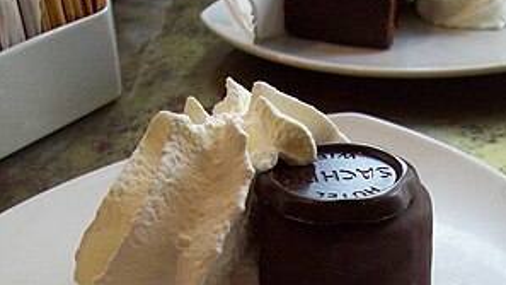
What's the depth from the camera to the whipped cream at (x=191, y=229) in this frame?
~0.373 metres.

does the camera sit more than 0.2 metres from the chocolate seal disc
Yes.

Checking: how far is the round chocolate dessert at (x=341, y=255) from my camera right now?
~0.366 metres.

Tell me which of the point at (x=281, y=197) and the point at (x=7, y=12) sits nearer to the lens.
The point at (x=281, y=197).

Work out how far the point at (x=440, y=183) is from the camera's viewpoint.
~0.470 metres.

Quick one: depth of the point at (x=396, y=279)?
~0.375 metres.

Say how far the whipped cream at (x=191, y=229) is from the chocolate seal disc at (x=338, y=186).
~0.040 metres.

